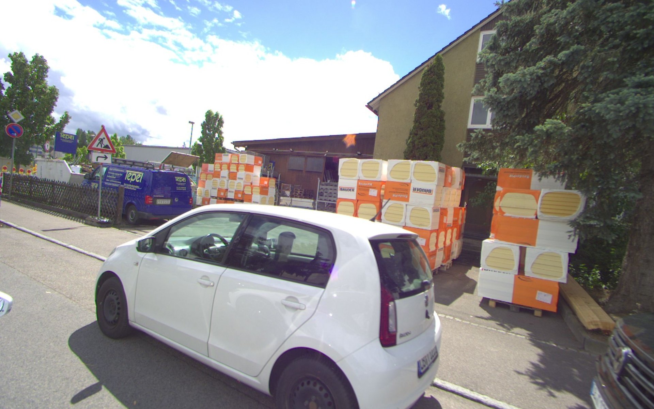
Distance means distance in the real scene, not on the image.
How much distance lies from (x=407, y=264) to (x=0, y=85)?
30.9m

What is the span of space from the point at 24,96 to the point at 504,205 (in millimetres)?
31630

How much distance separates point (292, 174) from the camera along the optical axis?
2462cm

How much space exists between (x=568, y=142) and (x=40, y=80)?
33.2 m

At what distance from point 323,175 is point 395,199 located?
15701mm

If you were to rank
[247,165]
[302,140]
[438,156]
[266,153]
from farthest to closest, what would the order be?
[266,153] → [302,140] → [247,165] → [438,156]

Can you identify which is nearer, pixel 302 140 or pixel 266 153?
pixel 302 140

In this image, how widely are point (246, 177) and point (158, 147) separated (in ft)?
202

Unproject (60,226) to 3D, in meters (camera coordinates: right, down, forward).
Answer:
(-7.69, 0.36, 9.63)

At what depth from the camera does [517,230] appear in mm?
5844

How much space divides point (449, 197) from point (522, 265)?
2126mm

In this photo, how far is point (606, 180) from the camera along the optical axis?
4.53 m

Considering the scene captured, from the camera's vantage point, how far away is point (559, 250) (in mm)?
5539

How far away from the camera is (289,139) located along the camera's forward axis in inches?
972

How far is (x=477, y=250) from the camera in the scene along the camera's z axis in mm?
12254

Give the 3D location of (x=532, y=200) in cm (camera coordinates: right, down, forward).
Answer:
(355, -22, 584)

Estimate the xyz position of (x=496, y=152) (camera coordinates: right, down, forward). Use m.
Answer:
(3.57, -1.26, 7.17)

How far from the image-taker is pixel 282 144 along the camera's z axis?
82.7 feet

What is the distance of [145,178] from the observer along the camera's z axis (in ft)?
37.1

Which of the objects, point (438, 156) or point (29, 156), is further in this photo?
point (29, 156)

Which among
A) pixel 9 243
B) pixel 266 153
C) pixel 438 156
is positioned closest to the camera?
pixel 9 243

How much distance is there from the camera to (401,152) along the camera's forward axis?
1541 cm
